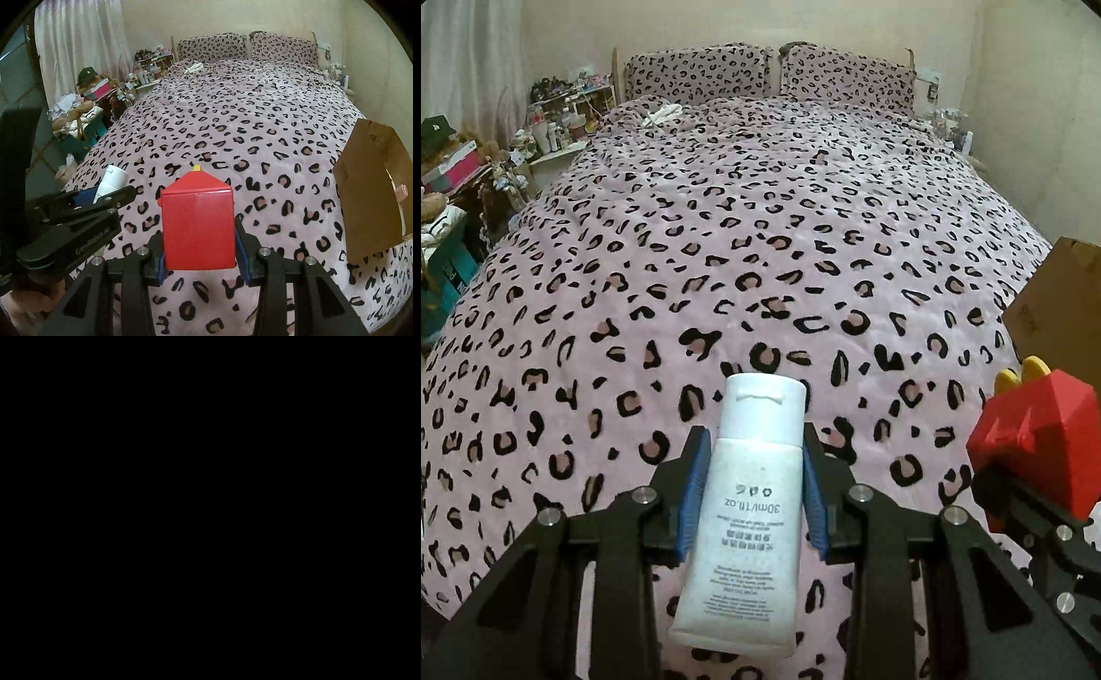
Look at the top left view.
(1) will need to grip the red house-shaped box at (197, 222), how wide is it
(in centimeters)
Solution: Approx. 3.9 cm.
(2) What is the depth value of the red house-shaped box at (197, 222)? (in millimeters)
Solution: Approx. 81 mm.
